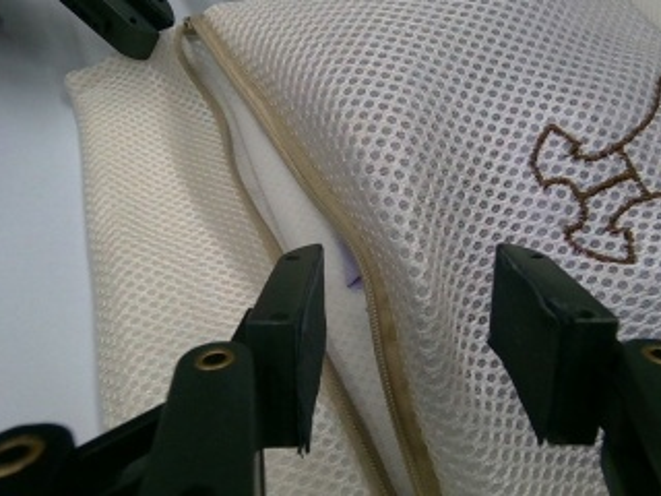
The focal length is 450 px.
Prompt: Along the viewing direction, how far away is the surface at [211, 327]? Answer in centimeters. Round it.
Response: 19cm

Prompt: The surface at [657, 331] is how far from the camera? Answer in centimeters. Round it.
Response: 14cm

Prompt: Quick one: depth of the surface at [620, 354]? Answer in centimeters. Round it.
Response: 7cm

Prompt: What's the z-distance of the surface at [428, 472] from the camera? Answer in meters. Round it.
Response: 0.15m

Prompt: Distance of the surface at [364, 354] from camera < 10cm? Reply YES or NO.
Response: NO

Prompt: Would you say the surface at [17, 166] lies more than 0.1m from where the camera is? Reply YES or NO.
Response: YES

